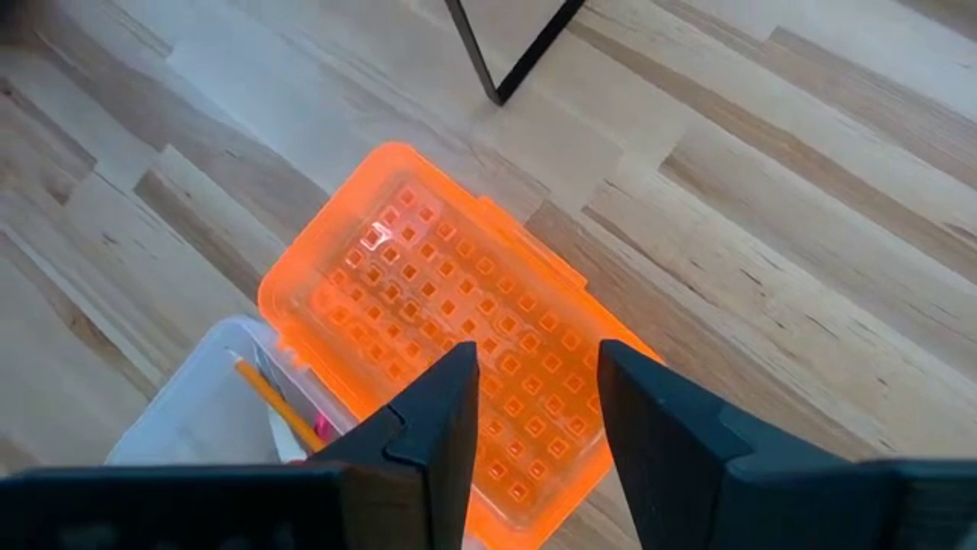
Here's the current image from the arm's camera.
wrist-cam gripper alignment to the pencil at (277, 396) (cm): left by 14.3, then down by 11.5
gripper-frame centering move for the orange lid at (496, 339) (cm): left by 1.1, then down by 8.3
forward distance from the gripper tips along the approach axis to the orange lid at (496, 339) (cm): 16.8
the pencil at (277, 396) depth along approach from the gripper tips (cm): 15.6
